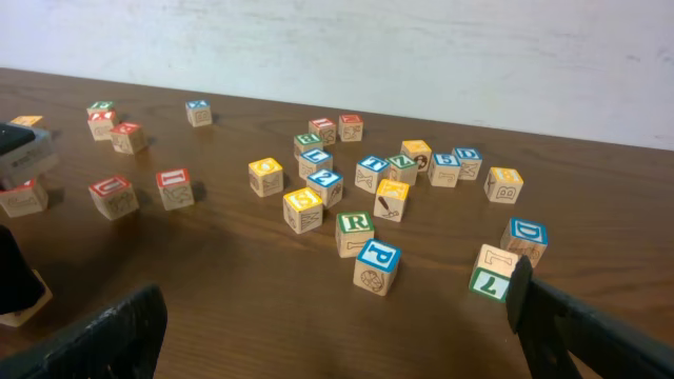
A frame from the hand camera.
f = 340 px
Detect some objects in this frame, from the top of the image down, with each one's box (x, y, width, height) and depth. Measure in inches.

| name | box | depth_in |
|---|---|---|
| wooden alphabet block | [185, 100, 28, 27] | 20.2 |
| wooden alphabet block | [338, 115, 26, 27] | 19.7 |
| wooden alphabet block | [309, 118, 28, 27] | 18.8 |
| wooden alphabet block | [110, 122, 37, 33] | 17.1 |
| wooden alphabet block | [294, 133, 29, 27] | 17.1 |
| wooden alphabet block | [452, 147, 30, 33] | 16.6 |
| wooden alphabet block | [299, 148, 34, 32] | 15.8 |
| wooden alphabet block | [428, 154, 33, 33] | 16.1 |
| wooden alphabet block | [355, 156, 35, 38] | 15.3 |
| wooden alphabet block | [483, 167, 40, 37] | 15.3 |
| wooden alphabet block | [156, 168, 39, 43] | 13.8 |
| wooden alphabet block | [306, 169, 37, 39] | 14.2 |
| wooden alphabet block | [90, 176, 49, 44] | 13.2 |
| wooden alphabet block | [0, 178, 48, 40] | 13.2 |
| wooden alphabet block | [374, 179, 36, 43] | 13.8 |
| wooden alphabet block | [283, 187, 40, 47] | 12.8 |
| wooden alphabet block | [336, 212, 39, 46] | 12.0 |
| wooden alphabet block | [500, 218, 48, 49] | 12.1 |
| wooden alphabet block | [354, 239, 47, 57] | 10.7 |
| wooden alphabet block | [469, 244, 50, 58] | 10.9 |

